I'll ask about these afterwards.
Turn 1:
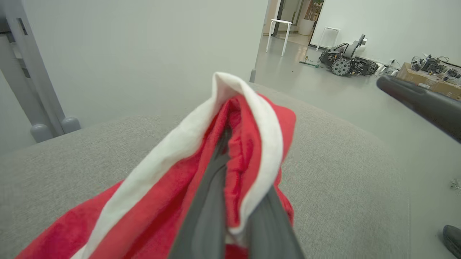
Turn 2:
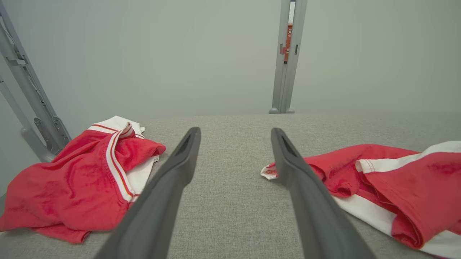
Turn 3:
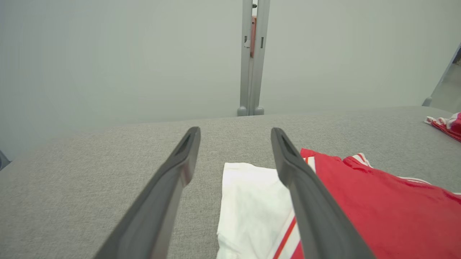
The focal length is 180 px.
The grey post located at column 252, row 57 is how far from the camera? Roughly 0.62 m.
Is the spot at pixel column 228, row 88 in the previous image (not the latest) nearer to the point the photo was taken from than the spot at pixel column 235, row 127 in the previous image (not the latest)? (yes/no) No.
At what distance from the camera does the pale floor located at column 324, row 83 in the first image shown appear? Roughly 2.26 m.
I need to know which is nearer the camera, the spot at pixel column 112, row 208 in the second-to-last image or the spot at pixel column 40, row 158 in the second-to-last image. The spot at pixel column 112, row 208 in the second-to-last image.
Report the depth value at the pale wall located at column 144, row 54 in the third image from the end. Roughly 0.57 m.
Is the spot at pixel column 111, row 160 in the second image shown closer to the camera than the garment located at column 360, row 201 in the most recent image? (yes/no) No.
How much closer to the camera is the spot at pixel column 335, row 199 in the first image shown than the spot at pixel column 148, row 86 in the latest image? 0.37 m.
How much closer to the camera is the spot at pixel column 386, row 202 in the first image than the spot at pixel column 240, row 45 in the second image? 0.39 m.
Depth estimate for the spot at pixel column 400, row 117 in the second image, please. Roughly 0.43 m.
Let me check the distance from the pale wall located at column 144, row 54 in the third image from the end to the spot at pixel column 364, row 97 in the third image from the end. Roughly 2.33 m.
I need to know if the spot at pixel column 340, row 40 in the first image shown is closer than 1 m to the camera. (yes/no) No.
